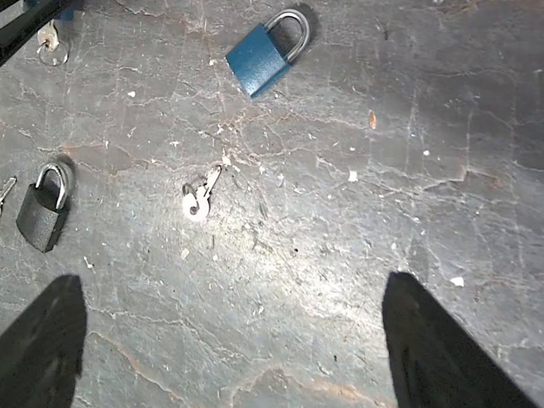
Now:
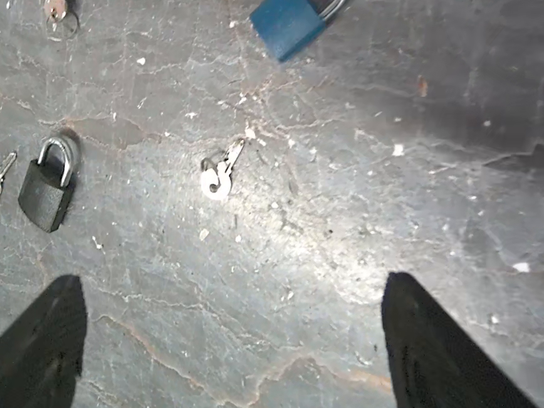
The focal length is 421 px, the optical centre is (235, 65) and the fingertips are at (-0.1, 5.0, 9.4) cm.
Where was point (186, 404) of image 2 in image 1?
out of view
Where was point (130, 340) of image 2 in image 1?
[116, 356]
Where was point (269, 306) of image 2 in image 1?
[242, 321]
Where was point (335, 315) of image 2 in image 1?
[300, 328]
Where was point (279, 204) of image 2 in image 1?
[251, 225]
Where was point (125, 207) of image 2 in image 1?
[114, 228]
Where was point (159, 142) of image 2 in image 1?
[146, 168]
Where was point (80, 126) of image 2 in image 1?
[75, 153]
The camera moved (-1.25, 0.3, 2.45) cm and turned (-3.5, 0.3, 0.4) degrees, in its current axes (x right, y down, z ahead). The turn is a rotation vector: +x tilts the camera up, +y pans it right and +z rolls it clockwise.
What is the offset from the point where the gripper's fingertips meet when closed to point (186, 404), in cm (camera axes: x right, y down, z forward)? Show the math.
Match in image 1: out of view, so can't triangulate
Depth by eye ≈ 21.4 cm
Right of the camera ≈ -2.5 cm
Down from the camera ≈ 16.1 cm
From the fingertips = (right, down, depth) − fingertips = (-2.5, 16.1, 21.4) − (-0.1, 5.0, 9.4) = (-2.4, 11.1, 12.0) cm
Is that point where the fingertips would close? no
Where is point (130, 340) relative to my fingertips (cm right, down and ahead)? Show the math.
Match in image 1: (116, 356)
Lens distortion: small, but non-square pixels can throw off triangulation
Depth by eye ≈ 23.1 cm
Right of the camera ≈ -5.8 cm
Down from the camera ≈ 14.1 cm
From the fingertips = (right, down, depth) − fingertips = (-5.8, 14.1, 23.1) − (-0.1, 5.0, 9.4) = (-5.7, 9.1, 13.7) cm
Is that point where the fingertips would close? no
